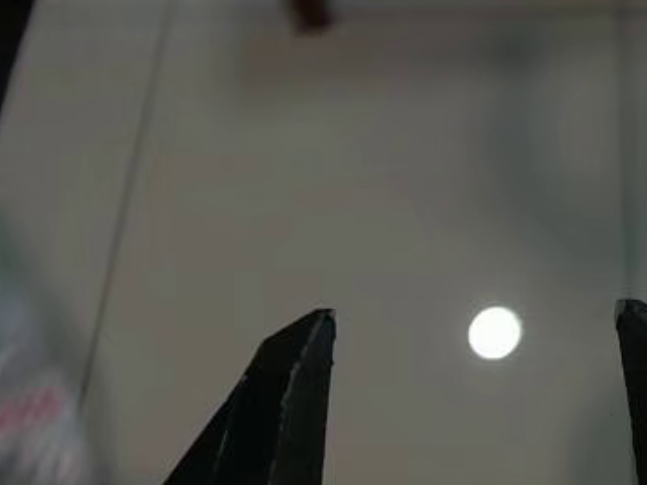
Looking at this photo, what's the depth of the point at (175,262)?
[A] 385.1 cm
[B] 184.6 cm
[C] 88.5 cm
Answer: C
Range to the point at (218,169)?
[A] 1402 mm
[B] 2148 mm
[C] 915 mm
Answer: C
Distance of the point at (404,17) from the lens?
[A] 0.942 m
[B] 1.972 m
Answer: A
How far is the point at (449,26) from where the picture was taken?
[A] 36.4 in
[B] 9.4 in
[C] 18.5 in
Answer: A
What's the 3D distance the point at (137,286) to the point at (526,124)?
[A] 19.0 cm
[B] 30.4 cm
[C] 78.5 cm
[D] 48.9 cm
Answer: D
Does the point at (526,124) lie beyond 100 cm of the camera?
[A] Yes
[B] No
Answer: B
